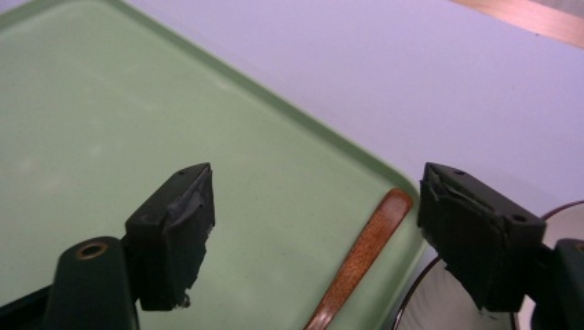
**Camera-to-spoon located at (361, 259) range, in inches? Roughly is fine. Reply in plain English.**
I'd estimate 7 inches.

**Need depth of pixel (547, 132) from the camera. Measure in inches. Roughly is fine. Reply in plain English.**
Close to 9 inches.

**Find the distance between pixel (325, 234) and the camera. Measure in inches. Roughly is fine. Reply in plain English.**
7 inches.

**Range to pixel (230, 28), in inches? Roughly is fine. Reply in plain English.**
About 11 inches from the camera.

